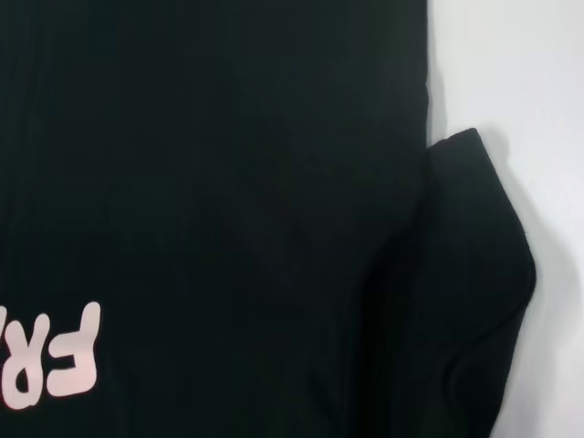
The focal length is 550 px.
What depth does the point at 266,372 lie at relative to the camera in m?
0.240

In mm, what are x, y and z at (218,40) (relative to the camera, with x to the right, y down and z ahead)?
(-47, -106, 328)

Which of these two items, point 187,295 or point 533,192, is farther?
point 187,295

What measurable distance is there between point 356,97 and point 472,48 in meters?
0.056

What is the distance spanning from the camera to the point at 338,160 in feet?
0.845

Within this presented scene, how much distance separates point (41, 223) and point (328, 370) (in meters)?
0.221

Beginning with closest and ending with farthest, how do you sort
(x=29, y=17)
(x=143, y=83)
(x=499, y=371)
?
(x=499, y=371) < (x=143, y=83) < (x=29, y=17)

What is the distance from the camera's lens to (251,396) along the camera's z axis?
24.0 centimetres

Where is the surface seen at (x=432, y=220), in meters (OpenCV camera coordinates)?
(0.055, 0.000, 0.228)

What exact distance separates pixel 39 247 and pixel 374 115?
21.8 cm

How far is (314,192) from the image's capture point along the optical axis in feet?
0.847

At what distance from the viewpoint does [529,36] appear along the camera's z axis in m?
0.240

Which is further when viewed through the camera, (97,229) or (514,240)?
(97,229)

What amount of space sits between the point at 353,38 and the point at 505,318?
15.7cm

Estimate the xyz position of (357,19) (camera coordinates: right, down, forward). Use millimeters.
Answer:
(30, -103, 284)

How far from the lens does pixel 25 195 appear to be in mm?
361

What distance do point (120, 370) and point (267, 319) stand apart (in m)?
0.085

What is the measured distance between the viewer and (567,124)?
220mm

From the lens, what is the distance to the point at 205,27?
33.7cm

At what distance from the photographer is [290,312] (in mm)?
244

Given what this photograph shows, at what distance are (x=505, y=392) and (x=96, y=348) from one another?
0.200 m

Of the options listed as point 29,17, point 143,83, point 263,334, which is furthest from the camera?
point 29,17

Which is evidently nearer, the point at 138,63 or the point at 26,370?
the point at 26,370
